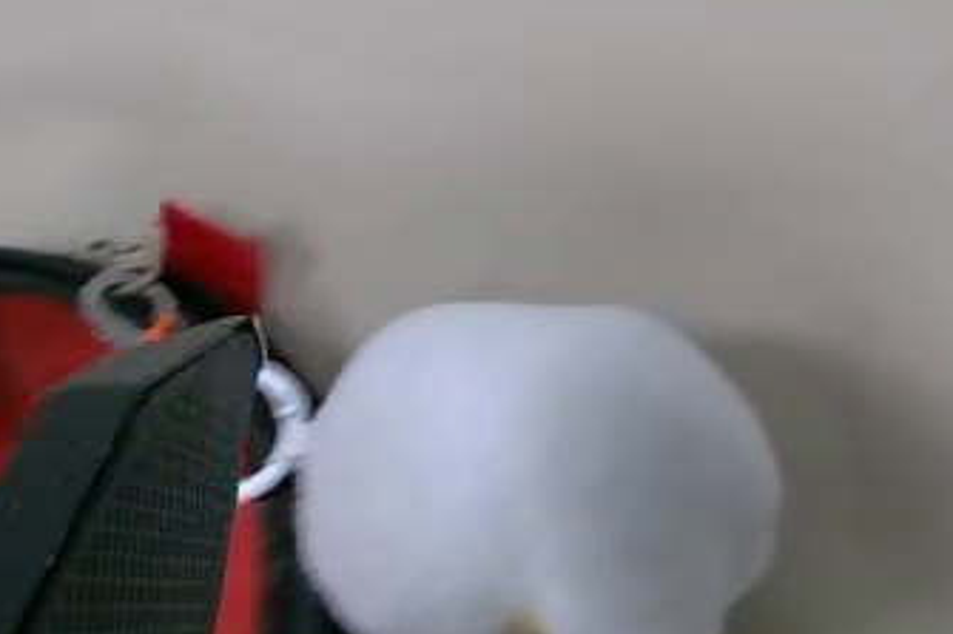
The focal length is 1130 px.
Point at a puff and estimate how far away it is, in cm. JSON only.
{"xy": [541, 487], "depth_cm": 12.8}
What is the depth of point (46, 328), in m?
0.193
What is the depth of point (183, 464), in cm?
8.4
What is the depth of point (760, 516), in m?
0.131
